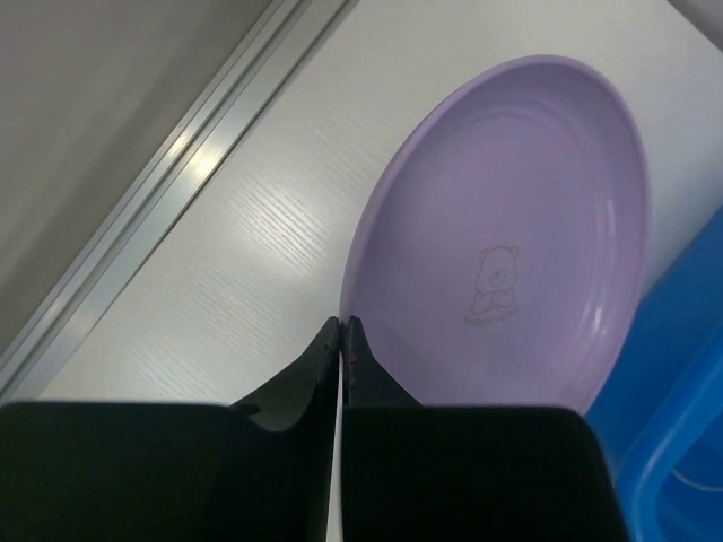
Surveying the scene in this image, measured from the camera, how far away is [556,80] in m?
0.173

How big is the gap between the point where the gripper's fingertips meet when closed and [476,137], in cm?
9.0

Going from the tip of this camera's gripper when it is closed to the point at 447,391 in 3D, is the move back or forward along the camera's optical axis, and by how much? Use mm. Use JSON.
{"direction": "forward", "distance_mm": 55}

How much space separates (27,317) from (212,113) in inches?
8.84

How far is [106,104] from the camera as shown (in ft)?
0.972

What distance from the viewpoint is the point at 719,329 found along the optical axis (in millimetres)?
236

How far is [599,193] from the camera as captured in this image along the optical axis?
211mm

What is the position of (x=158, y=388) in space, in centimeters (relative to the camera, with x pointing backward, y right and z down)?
(-35.7, -16.4, 9.2)

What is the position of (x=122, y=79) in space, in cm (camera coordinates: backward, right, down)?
(-29.4, -16.0, -13.1)

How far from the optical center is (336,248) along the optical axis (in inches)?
14.14

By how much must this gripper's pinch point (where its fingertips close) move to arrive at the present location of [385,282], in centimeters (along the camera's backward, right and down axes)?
(-2.2, 1.5, -1.4)

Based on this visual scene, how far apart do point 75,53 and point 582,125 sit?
27.1 cm

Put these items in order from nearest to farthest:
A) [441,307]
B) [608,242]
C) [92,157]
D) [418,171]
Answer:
[418,171] → [441,307] → [608,242] → [92,157]

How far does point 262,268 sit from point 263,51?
0.176 meters

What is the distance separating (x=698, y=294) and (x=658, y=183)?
0.363ft

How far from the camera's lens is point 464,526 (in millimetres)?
29

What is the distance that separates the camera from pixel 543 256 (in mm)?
211

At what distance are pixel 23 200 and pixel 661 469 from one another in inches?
16.30

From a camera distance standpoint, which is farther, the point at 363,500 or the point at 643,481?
the point at 643,481

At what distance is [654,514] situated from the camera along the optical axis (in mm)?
232

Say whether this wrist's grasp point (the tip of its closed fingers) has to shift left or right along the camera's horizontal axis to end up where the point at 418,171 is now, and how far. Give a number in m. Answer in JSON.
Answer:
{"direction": "right", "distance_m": 0.027}

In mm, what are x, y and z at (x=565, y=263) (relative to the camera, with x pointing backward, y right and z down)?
(-218, 101, -6)

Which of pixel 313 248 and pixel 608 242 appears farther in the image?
pixel 313 248

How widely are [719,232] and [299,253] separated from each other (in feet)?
1.068

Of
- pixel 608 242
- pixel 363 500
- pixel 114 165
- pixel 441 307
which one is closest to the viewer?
pixel 363 500

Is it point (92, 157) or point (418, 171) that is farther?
point (92, 157)

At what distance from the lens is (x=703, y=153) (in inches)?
14.58
